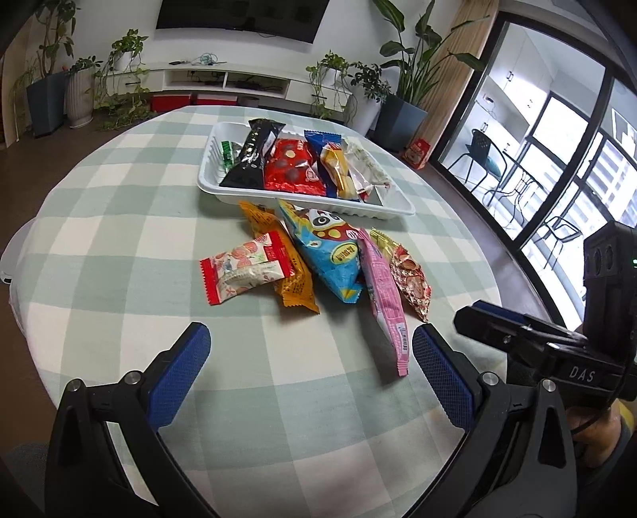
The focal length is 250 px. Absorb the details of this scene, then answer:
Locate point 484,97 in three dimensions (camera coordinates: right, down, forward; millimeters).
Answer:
(2162, -1969, 1992)

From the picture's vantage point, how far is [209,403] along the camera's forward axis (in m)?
0.122

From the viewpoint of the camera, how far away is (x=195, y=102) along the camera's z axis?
153.9 cm

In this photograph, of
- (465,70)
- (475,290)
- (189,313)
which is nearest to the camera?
(189,313)

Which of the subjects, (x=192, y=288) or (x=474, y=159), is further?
(x=474, y=159)

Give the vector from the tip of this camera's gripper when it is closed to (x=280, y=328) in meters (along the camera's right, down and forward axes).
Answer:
(-0.022, 0.018, 0.044)

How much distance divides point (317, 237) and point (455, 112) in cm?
289.1

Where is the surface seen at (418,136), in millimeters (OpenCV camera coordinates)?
(1130, -1255, 2192)

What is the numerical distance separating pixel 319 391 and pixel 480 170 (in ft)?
10.253

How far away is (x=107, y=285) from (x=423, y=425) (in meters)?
0.271

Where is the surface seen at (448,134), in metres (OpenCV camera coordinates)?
(1.553, -1.369, 2.213)

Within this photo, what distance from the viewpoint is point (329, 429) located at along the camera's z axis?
13.1 centimetres

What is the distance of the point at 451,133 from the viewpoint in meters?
2.186

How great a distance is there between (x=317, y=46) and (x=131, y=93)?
1.557 m

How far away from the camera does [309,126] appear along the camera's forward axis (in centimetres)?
49.3

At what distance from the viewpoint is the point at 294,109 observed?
1983 mm

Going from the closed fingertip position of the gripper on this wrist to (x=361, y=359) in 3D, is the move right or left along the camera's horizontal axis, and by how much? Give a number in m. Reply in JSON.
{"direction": "right", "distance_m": 0.039}

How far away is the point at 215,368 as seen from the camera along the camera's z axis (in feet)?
0.457

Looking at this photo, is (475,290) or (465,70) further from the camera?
(465,70)

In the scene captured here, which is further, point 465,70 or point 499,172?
point 499,172

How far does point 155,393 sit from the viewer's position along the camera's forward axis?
0.060 m

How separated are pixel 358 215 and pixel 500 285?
164.3cm

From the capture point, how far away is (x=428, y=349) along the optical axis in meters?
0.093

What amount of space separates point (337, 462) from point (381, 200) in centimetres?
29.2

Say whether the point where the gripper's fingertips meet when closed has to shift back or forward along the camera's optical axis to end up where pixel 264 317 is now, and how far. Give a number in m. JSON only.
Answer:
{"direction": "forward", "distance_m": 0.047}

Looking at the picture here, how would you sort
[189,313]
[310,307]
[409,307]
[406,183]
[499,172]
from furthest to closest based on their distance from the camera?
1. [499,172]
2. [406,183]
3. [409,307]
4. [310,307]
5. [189,313]

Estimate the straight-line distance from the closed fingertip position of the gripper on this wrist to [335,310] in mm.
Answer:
73
